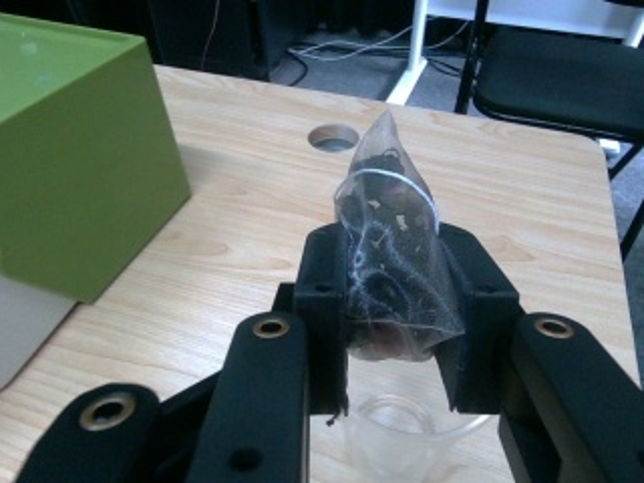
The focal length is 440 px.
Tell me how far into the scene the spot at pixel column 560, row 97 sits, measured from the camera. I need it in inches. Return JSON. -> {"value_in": 31.6}
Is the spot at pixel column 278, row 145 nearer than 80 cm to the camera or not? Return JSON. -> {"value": true}
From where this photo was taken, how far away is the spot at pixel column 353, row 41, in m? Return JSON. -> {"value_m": 2.045}
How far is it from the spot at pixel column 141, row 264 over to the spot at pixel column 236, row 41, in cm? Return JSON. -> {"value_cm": 143.1}
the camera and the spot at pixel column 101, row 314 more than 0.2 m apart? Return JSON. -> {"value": true}
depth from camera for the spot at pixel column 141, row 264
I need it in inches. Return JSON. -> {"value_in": 12.4}
